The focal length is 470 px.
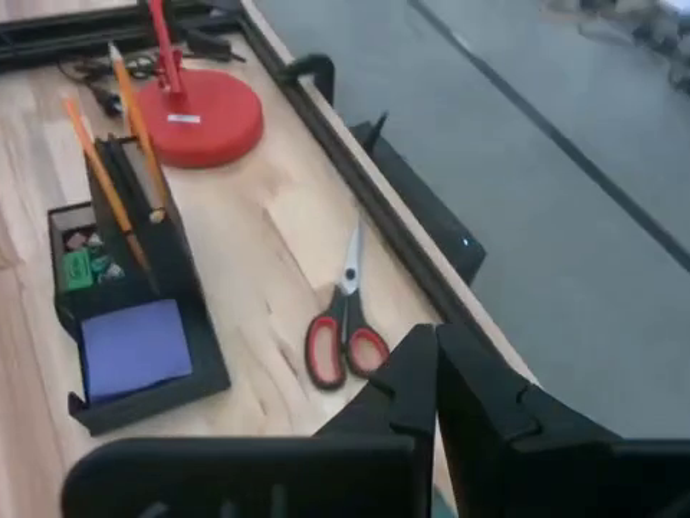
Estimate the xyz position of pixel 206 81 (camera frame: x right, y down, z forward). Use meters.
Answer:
(-0.164, -0.213, 0.577)

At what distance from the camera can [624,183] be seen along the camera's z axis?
5.917ft

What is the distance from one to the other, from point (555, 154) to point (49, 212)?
1.849 meters

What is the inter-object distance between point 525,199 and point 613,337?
590mm

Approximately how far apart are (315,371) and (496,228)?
1.353m

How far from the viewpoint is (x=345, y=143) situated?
0.553m

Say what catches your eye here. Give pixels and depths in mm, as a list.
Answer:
- small green eraser (76, 269): 439 mm

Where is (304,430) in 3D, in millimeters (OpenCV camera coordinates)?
(-33, 140, 385)

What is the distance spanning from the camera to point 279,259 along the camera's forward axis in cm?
47.6

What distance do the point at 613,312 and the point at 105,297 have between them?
151.1 centimetres

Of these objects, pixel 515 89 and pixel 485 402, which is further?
pixel 515 89

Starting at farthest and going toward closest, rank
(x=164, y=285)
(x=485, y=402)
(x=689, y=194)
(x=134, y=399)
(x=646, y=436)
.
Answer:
(x=689, y=194) → (x=646, y=436) → (x=164, y=285) → (x=134, y=399) → (x=485, y=402)

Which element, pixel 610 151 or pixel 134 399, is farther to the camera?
pixel 610 151

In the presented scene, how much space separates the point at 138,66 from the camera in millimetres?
602

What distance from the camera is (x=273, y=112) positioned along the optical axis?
0.597 metres

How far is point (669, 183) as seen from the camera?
5.985 ft

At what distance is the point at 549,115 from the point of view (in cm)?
200.9

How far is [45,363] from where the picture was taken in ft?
1.325
